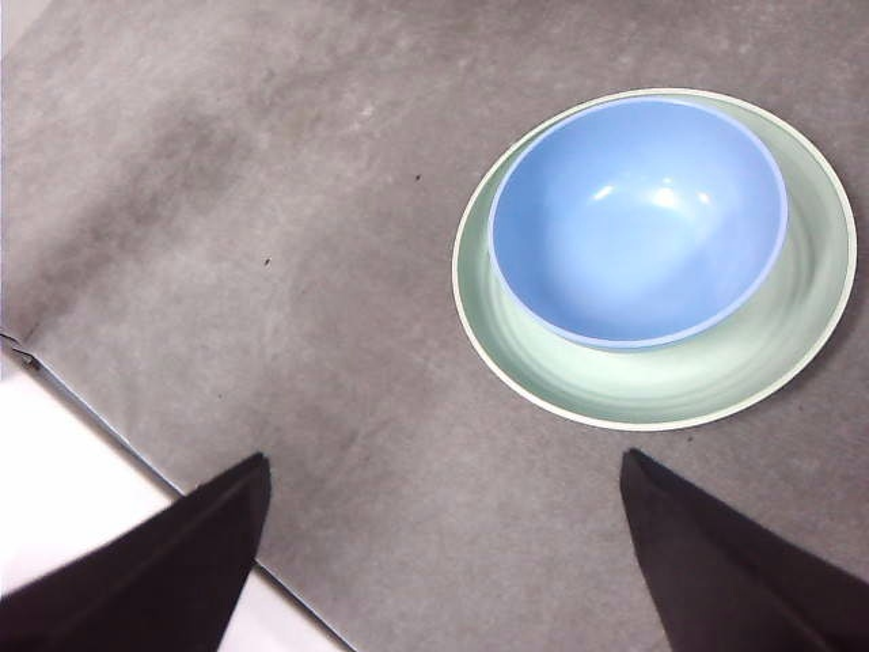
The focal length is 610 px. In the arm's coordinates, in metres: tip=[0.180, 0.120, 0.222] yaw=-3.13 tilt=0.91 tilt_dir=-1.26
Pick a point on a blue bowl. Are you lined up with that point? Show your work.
Blue bowl: pixel (638, 223)
Where the gripper would land if lowered straight down: (596, 572)
Gap right in the image ≈ 0.045 m
Gap up in the image ≈ 0.186 m
Image right, in the arm's axes = (cos(yaw), sin(yaw)) = (cos(-3.13), sin(-3.13)) = (-1.000, -0.012)
Image up, in the arm's axes = (-sin(yaw), cos(yaw)) = (0.012, -1.000)
Move = gap right * image right + gap up * image up = 0.045 * (-1.000, -0.012) + 0.186 * (0.012, -1.000) = (-0.043, -0.187) m
Target = tip + move = (0.180, 0.120) + (-0.043, -0.187) = (0.137, -0.067) m
Distance to move = sqrt((-0.043)^2 + (-0.187)^2) = 0.192 m
Lined up (within 0.02 m)? 0.192 >= 0.02, so no
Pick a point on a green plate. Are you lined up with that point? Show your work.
Green plate: pixel (695, 381)
Where the gripper would land if lowered straight down: (596, 572)
Gap right in the image ≈ 0.060 m
Gap up in the image ≈ 0.087 m
Image right, in the arm's axes = (cos(yaw), sin(yaw)) = (cos(-3.13), sin(-3.13)) = (-1.000, -0.012)
Image up, in the arm's axes = (-sin(yaw), cos(yaw)) = (0.012, -1.000)
Move = gap right * image right + gap up * image up = 0.060 * (-1.000, -0.012) + 0.087 * (0.012, -1.000) = (-0.059, -0.088) m
Target = tip + move = (0.180, 0.120) + (-0.059, -0.088) = (0.121, 0.032) m
Distance to move = sqrt((-0.059)^2 + (-0.088)^2) = 0.106 m
Lined up (within 0.02 m)? 0.106 >= 0.02, so no
